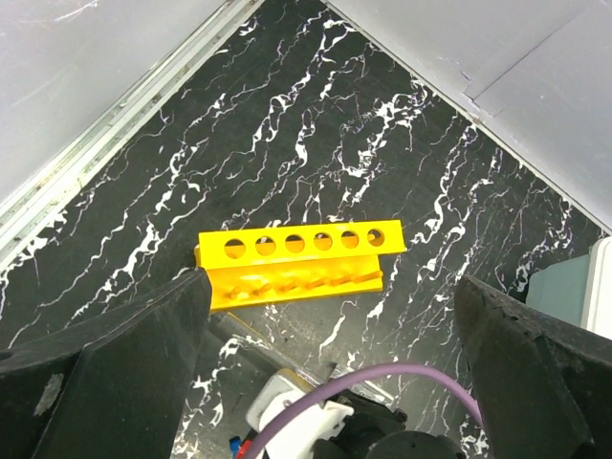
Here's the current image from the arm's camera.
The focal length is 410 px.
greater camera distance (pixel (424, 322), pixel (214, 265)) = pixel (424, 322)
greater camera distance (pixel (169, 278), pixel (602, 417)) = pixel (169, 278)
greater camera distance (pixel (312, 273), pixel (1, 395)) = pixel (312, 273)
